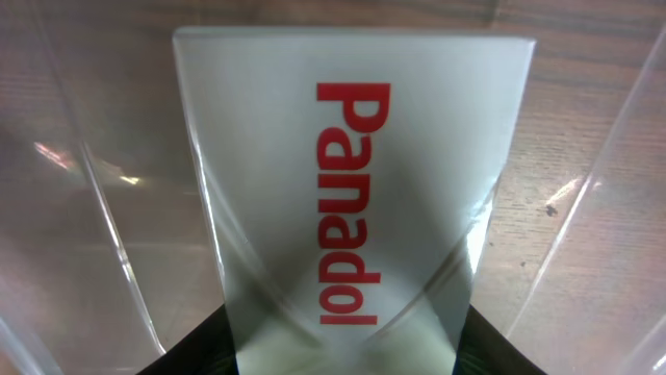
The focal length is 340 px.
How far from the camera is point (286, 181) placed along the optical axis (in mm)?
57

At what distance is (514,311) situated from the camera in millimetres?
203

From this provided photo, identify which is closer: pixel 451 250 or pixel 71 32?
pixel 451 250

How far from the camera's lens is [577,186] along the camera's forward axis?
6.25 inches

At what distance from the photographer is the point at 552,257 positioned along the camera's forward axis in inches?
7.11

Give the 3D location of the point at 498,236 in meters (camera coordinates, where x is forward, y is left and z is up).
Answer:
(0.175, -0.088, -0.026)

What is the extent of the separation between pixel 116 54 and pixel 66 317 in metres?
0.184

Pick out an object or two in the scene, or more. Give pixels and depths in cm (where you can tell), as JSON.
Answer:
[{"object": "white Panadol box", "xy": [349, 156], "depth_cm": 5.5}, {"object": "clear container walls", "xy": [84, 178]}]

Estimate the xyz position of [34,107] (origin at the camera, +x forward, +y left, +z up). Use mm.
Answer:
(147, 130, 35)

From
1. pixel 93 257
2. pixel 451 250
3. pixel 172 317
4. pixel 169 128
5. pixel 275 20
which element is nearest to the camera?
pixel 451 250

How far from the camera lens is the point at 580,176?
0.511 feet

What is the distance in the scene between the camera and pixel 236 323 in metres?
0.075

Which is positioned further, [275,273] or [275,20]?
[275,20]

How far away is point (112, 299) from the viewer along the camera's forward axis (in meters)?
0.209

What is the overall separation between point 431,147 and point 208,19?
0.112 metres

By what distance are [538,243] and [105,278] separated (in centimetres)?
24.6

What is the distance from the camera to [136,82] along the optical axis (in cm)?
14.0

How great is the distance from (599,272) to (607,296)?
22 mm
